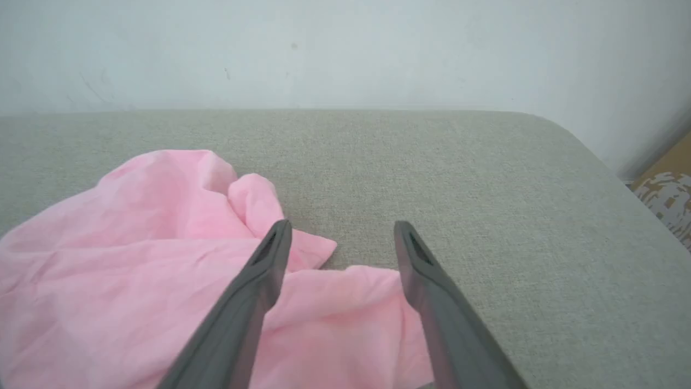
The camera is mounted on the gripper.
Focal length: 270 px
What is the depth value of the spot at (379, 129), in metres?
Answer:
Maybe 0.355 m.
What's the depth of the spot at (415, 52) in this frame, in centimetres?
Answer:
Depth: 46.6 cm.
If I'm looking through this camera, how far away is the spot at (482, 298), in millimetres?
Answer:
Depth: 200 mm.
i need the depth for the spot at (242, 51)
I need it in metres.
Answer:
The depth is 0.451 m.
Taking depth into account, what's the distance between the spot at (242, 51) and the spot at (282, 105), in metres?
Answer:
Close to 0.114 m.
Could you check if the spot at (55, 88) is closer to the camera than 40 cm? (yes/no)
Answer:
no
